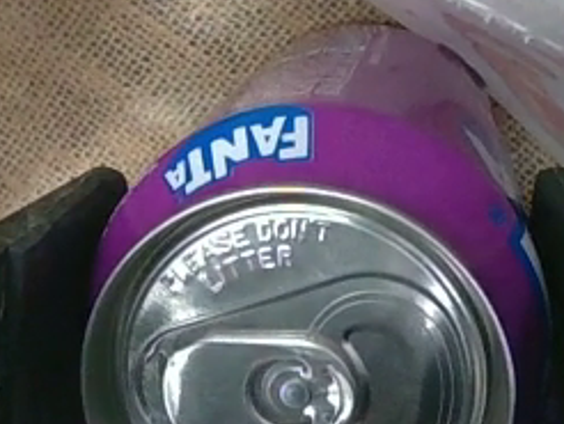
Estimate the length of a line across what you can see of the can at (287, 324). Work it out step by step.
Real size: about 5.8 cm
Endpoints: (82, 384), (534, 254)
Size in pixels = sqrt((534 - 82)^2 + (384 - 254)^2) = 470 px
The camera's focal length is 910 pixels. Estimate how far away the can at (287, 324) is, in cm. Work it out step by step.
Distance from the camera = focal length * real size / size in pixels = 910 * 5.8 / 470 = 11.2 cm
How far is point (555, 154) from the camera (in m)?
0.205
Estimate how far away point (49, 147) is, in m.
0.222
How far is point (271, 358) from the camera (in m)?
0.106
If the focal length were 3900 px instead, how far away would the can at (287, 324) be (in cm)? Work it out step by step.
Distance from the camera = focal length * real size / size in pixels = 3900 * 5.8 / 470 = 48.1 cm
